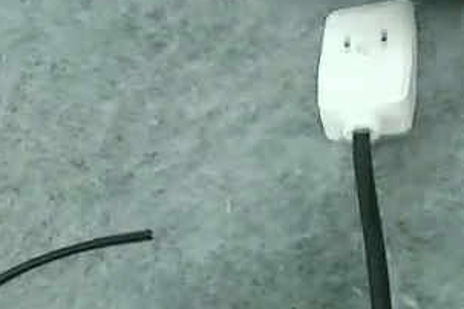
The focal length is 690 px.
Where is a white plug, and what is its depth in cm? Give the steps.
Position in the image: (369, 55)
Opposite edges: (319, 70), (415, 70)
Span in pixels = 415 - 319 = 96 px
Actual span ≈ 3.1 cm
Depth = focal length * actual span / span in pixels = 690 * 3.1 / 96 = 22.3 cm
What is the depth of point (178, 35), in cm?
29.8
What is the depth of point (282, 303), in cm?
21.3
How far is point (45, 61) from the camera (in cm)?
32.1
